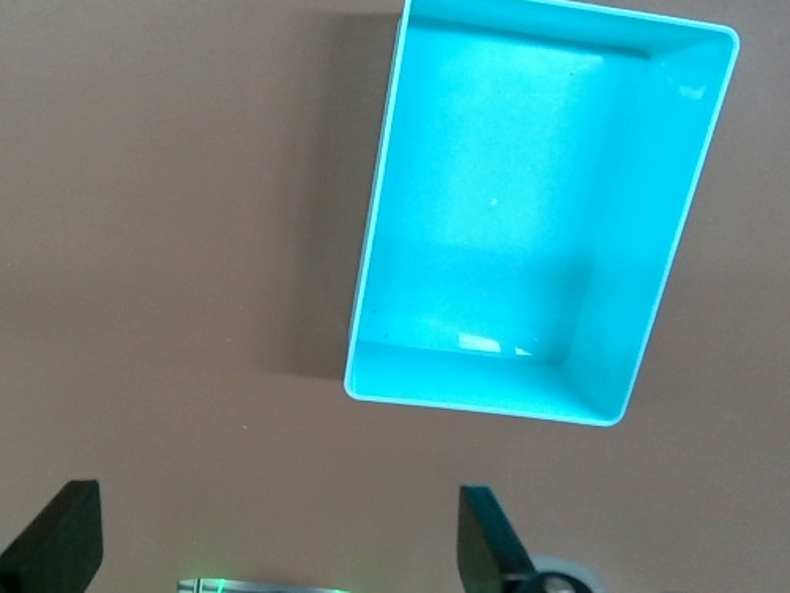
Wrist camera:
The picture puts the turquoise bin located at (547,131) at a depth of 54 cm.
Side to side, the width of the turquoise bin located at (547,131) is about 25 cm.
